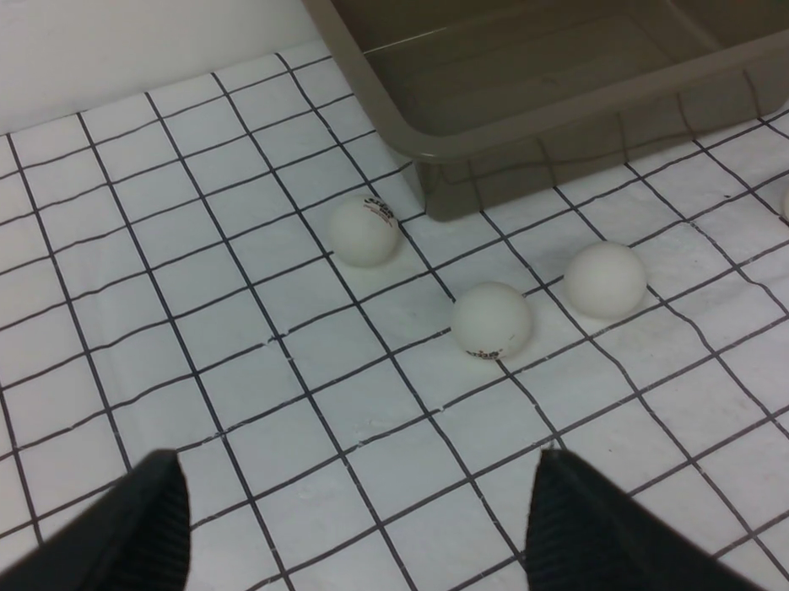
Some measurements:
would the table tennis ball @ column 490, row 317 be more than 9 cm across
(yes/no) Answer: no
